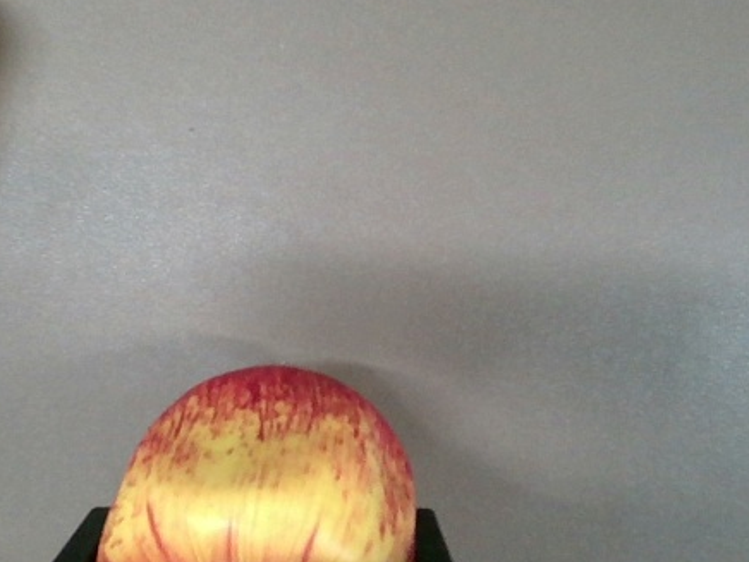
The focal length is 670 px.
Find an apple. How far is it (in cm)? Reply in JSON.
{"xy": [256, 559], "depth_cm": 11.2}
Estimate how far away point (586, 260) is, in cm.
18.6
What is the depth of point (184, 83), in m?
0.191
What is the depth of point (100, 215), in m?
0.194
